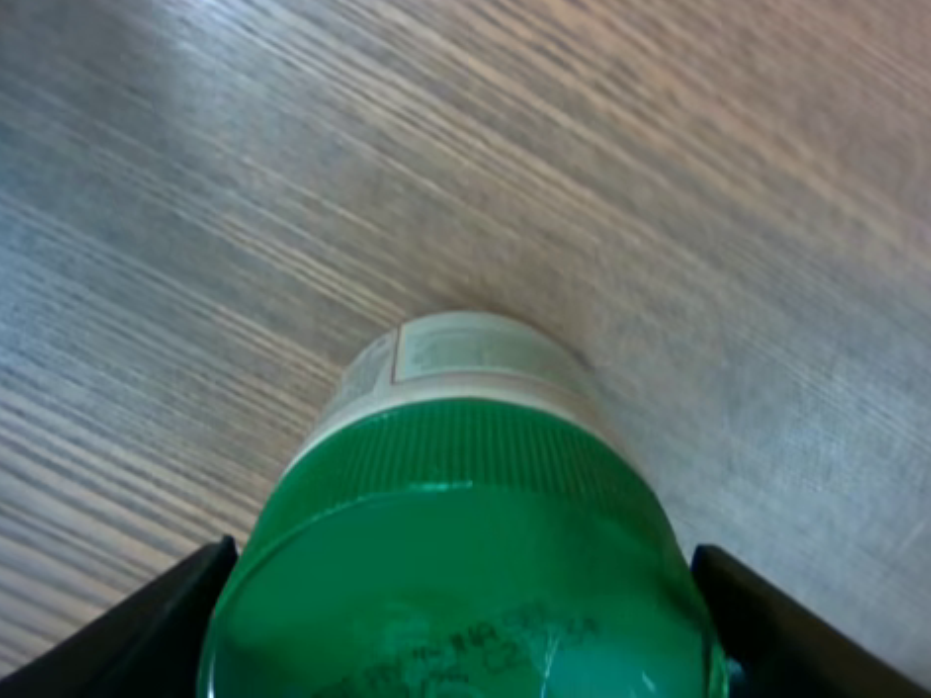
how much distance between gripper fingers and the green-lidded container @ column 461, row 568 2.9 cm
